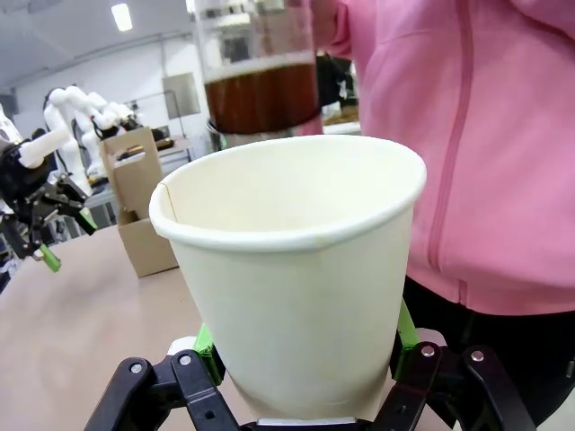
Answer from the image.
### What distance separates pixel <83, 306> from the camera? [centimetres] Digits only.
43.3

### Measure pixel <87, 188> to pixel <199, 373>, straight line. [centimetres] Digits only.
218.1

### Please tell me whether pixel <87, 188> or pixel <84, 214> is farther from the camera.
pixel <87, 188>

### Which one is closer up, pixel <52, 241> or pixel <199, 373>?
pixel <199, 373>

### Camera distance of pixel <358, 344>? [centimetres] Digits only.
8.3

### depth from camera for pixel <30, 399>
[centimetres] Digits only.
25.3

